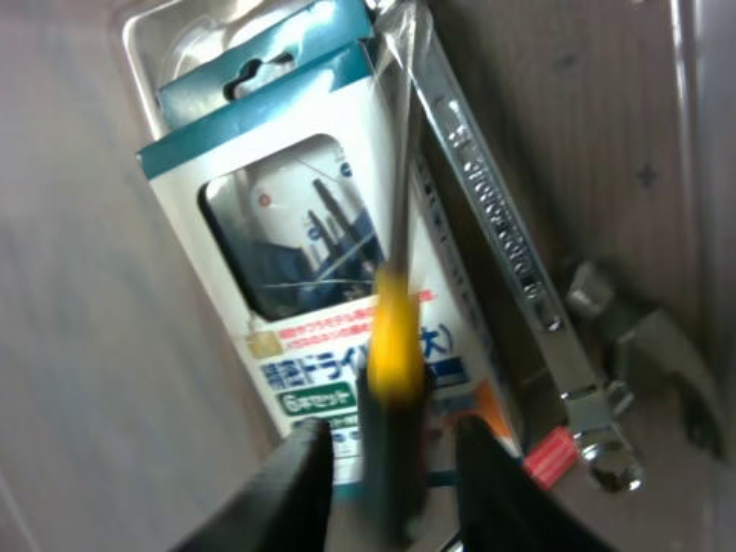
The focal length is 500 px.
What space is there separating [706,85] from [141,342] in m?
0.211

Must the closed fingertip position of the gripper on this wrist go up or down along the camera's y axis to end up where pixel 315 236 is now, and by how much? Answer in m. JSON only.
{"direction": "up", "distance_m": 0.045}

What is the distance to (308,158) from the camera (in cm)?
13.5

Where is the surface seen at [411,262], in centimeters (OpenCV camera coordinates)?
(1.2, -0.3, 13.3)

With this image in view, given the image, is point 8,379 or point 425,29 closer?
point 425,29

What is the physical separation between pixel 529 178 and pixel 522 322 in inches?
1.71

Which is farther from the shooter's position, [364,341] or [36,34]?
[36,34]

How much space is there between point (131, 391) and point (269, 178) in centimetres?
13.3

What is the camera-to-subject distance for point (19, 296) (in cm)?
21.7

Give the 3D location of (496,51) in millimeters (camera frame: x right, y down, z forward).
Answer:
(35, -61, 133)

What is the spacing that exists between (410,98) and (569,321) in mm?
72

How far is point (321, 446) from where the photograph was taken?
0.083 meters

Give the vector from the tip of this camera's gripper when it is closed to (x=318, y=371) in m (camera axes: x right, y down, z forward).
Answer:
(-0.018, -0.005, 0.060)

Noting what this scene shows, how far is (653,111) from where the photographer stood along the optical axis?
128mm

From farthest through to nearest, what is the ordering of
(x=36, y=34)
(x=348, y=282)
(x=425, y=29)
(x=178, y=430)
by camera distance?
(x=178, y=430) > (x=36, y=34) > (x=348, y=282) > (x=425, y=29)

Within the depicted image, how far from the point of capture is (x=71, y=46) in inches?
6.66

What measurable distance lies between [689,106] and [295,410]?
0.473 feet

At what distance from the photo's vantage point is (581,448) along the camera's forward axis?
131 mm

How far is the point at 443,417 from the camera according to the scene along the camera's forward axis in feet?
0.484

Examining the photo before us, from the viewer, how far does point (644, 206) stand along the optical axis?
0.447 ft

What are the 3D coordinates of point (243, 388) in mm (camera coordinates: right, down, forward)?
(-49, 45, 200)

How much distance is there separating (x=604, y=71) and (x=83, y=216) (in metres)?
0.185

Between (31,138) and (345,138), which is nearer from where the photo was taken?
(345,138)

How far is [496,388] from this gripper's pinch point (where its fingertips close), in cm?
5.8

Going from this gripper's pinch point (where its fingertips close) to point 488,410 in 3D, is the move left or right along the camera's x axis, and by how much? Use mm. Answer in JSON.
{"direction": "right", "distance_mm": 32}

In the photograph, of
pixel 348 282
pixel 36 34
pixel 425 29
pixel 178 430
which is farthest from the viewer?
pixel 178 430

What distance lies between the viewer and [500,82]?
0.135 meters
